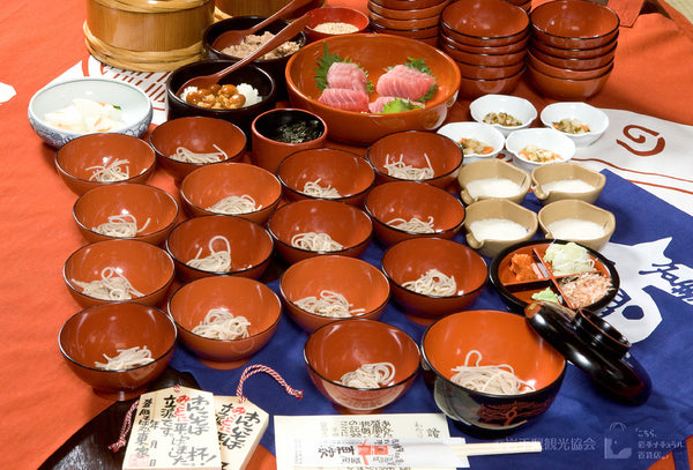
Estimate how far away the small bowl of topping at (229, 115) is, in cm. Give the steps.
Edge pixels: (165, 81), (274, 106)
Physical span ≈ 35.4 cm
Span in the image = √((274 − 165)² + (106 − 81)²) = 112 px
Focal length ≈ 740 px
Distance = focal length × physical span / span in the image = 740 × 35.4 / 112 = 233.9 cm
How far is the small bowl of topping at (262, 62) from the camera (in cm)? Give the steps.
Edge pixels: (203, 43), (305, 43)
Physical span ≈ 36.3 cm
Span in the image = 305 − 203 = 102 px
Distance = focal length × physical span / span in the image = 740 × 36.3 / 102 = 263.4 cm
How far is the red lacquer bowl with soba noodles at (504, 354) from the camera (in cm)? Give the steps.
Edge pixels: (422, 368), (566, 368)
Physical span ≈ 31.0 cm
Span in the image = 566 − 422 = 144 px
Distance = focal length × physical span / span in the image = 740 × 31.0 / 144 = 159.3 cm
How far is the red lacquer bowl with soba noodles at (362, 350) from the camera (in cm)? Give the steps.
Edge pixels: (305, 363), (420, 363)
Physical span ≈ 24.8 cm
Span in the image = 420 − 305 = 115 px
Distance = focal length × physical span / span in the image = 740 × 24.8 / 115 = 159.6 cm
